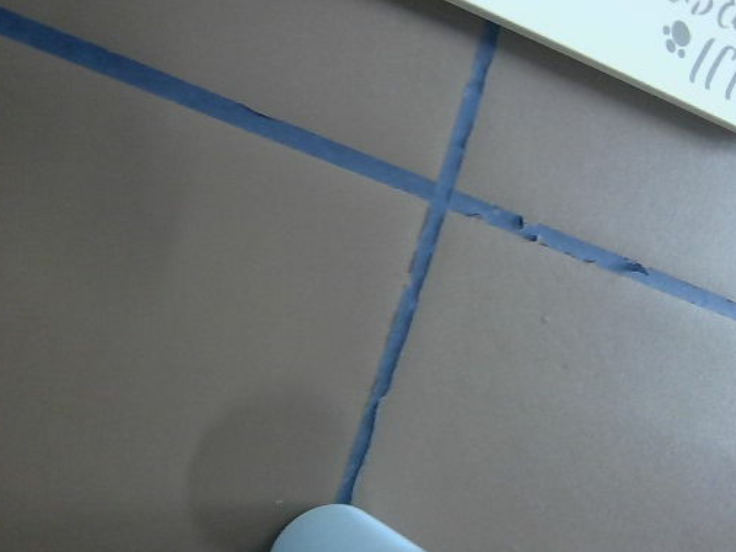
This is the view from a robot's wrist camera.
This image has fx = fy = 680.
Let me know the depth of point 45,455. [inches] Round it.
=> 11 inches.
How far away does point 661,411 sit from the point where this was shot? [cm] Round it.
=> 39 centimetres.
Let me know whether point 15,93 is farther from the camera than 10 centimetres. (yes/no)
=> Yes.
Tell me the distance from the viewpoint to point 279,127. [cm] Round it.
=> 30 centimetres.
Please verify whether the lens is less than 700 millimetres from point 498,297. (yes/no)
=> Yes.
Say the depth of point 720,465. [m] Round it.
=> 0.41 metres.
